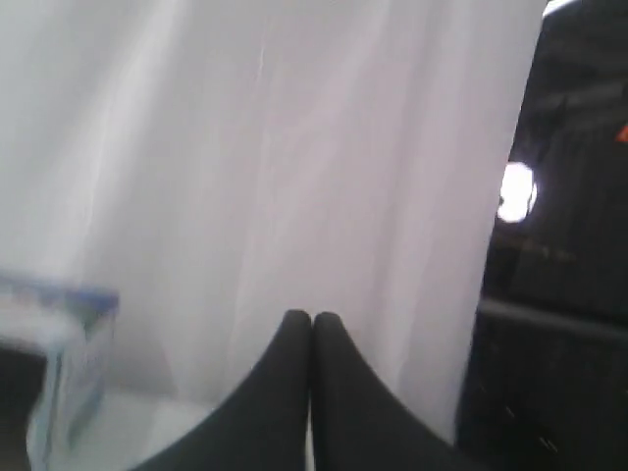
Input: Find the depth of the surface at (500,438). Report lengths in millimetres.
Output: 1477 mm
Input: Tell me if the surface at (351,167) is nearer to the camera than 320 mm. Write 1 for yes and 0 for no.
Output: 0
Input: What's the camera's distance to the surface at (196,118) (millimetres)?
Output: 725 mm
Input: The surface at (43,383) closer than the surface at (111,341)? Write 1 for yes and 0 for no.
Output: 1
